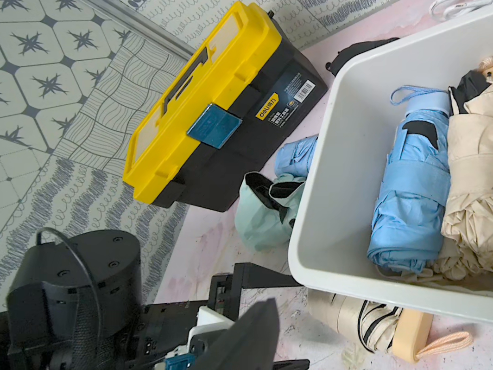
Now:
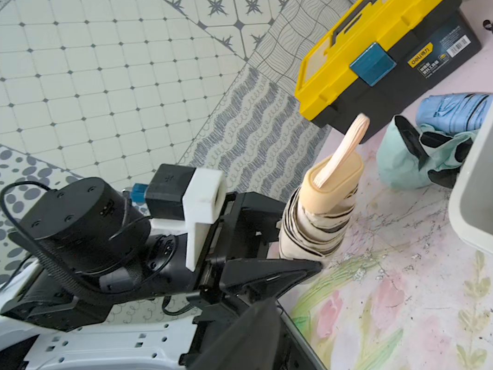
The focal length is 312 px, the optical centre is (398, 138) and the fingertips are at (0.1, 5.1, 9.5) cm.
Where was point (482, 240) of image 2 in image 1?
[316, 279]
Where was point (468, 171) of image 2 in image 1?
[302, 214]
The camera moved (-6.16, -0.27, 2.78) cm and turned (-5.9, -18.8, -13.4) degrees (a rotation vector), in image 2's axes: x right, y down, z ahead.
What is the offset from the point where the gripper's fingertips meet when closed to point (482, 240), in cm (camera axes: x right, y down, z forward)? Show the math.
Same point in image 1: (316, 279)
Lens distortion: small
Without the rotation = (316, 279) rotated by (5.9, 18.8, 13.4) degrees = (396, 227)
Shift in x = 396 − 482 = -86 px
Pixels from centre = 396 − 398 = -2 px
Depth = (focal length × move right − pixels from centre × move ahead) / shift = (312 × (-6.16) − (-2) × 2.78) / (-86) = (-1921.92 − (-5.56)) / (-86) = -1916.36 / (-86) = 22.3 cm
Right of the camera ≈ 6.0 cm
Down from the camera ≈ 6.8 cm
Offset = (right, down, depth) − fingertips = (6.0, 6.8, 22.3) − (0.1, 5.1, 9.5) = (5.9, 1.7, 12.8) cm
Between the fingers? no
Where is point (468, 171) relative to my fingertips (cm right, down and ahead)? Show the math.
Same point in image 1: (302, 214)
Lens distortion: small
Without the rotation = (302, 214) rotated by (5.9, 18.8, 13.4) degrees = (397, 167)
Shift in x = 397 − 468 = -71 px
Pixels from centre = 397 − 398 = -1 px
Depth = (focal length × move right − pixels from centre × move ahead) / shift = (312 × (-6.16) − (-1) × 2.78) / (-71) = (-1921.92 − (-2.78)) / (-71) = -1919.14 / (-71) = 27.0 cm
Right of the camera ≈ 6.0 cm
Down from the camera ≈ 2.7 cm
Offset = (right, down, depth) − fingertips = (6.0, 2.7, 27.0) − (0.1, 5.1, 9.5) = (5.9, -2.4, 17.5) cm
Between the fingers? no
